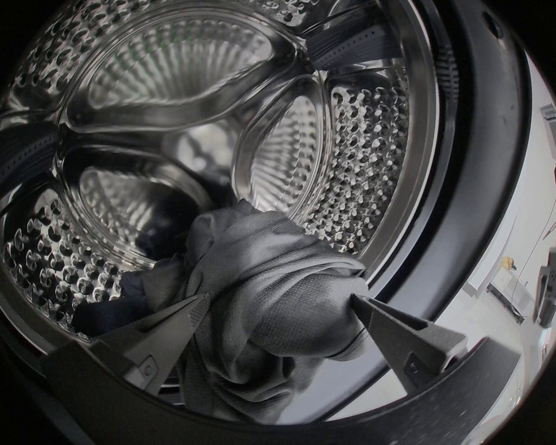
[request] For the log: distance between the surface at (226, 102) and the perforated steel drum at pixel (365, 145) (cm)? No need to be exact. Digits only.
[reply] 20
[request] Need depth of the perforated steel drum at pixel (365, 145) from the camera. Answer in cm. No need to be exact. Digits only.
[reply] 19
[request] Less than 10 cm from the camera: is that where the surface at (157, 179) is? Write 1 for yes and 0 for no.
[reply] 0
